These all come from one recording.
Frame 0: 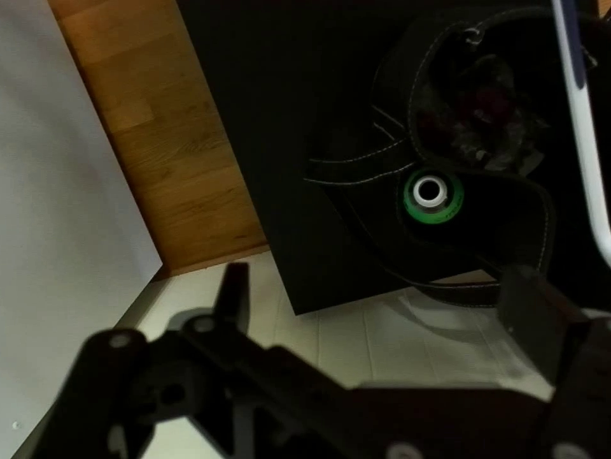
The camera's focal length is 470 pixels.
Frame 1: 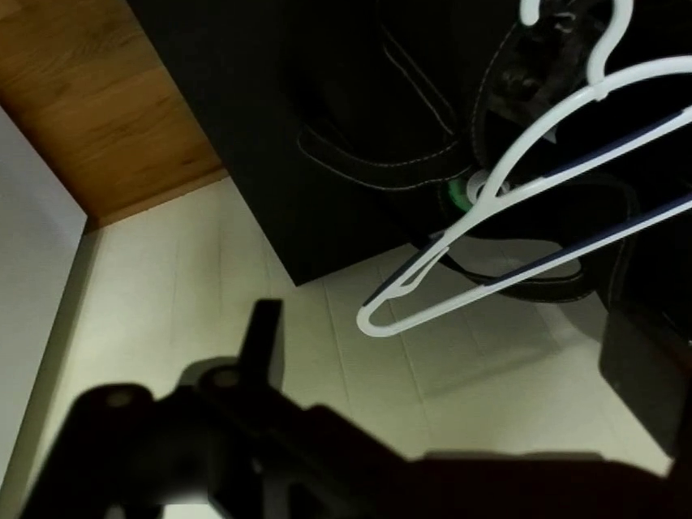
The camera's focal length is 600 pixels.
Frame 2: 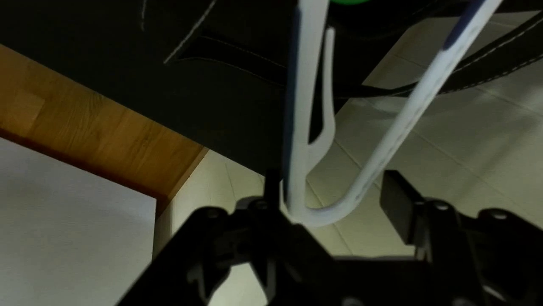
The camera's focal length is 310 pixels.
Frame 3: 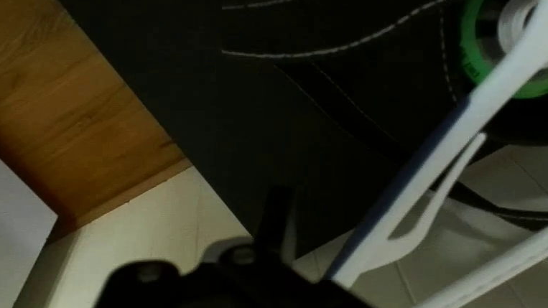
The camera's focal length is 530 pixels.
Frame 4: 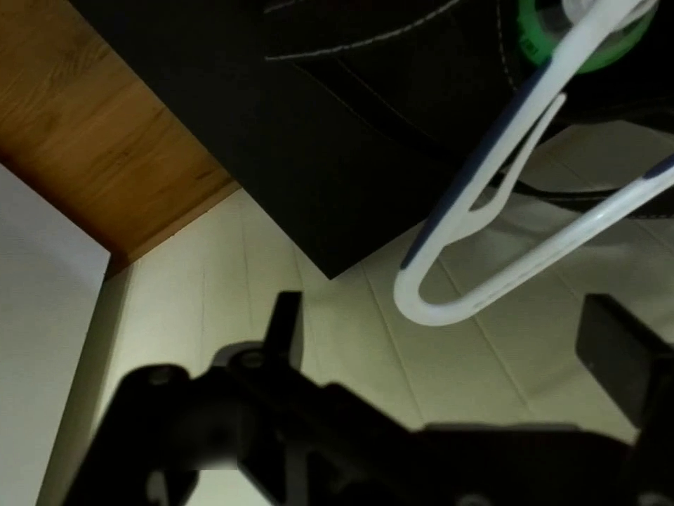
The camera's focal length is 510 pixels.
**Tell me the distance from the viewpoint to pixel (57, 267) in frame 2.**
23.4 inches

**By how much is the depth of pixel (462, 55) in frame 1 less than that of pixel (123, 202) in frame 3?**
25.1 inches

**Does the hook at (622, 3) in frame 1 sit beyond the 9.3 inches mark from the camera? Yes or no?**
yes

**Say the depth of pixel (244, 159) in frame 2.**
19.4 inches

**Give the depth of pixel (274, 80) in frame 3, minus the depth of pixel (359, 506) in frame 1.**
15.5 inches

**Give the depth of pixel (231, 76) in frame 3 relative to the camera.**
18.4 inches

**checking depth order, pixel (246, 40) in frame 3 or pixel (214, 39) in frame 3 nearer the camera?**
pixel (246, 40) in frame 3

